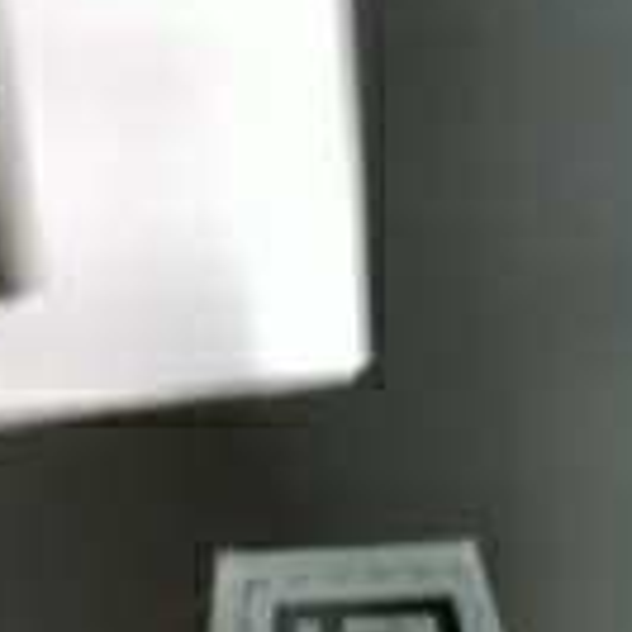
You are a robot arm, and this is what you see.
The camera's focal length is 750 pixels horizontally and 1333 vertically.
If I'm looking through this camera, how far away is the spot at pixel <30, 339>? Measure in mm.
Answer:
128
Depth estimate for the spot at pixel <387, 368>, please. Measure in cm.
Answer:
13.3
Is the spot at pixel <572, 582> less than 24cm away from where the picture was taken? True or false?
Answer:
true
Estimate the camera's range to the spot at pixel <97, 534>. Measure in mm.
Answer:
135
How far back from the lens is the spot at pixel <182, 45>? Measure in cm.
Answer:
12.1
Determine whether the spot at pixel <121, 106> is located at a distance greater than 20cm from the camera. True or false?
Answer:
false
